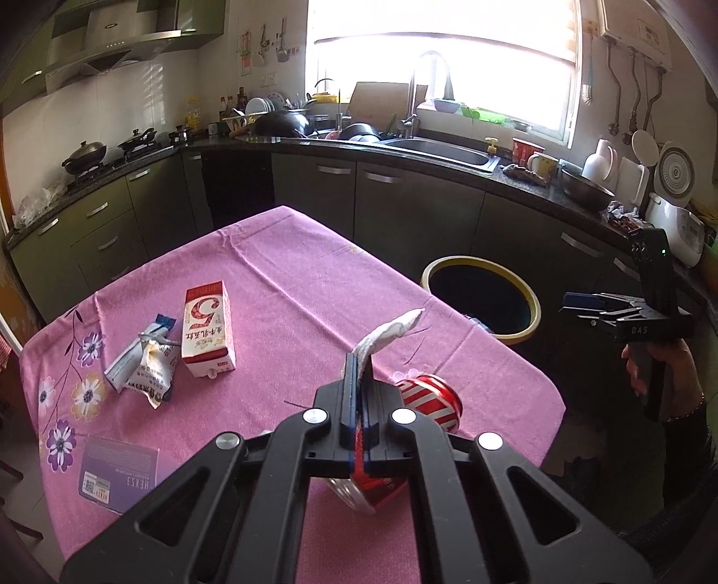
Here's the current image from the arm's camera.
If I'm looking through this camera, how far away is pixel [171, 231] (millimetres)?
1457 millimetres
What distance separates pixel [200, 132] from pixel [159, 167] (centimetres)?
60.1 centimetres
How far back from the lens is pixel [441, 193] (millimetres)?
709 millimetres
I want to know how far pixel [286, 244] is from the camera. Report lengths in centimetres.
44.9 centimetres
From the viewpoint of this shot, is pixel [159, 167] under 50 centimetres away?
nope
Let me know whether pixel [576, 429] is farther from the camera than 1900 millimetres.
nope
